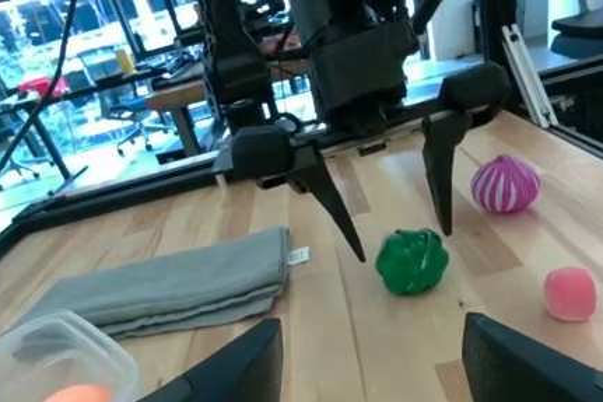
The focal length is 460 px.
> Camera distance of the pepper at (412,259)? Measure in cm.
Roughly 31.7 centimetres.
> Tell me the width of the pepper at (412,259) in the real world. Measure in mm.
Roughly 48 millimetres.
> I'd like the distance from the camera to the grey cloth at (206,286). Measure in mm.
Roughly 394 millimetres.
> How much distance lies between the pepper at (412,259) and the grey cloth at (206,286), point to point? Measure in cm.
Roughly 18.3 centimetres.
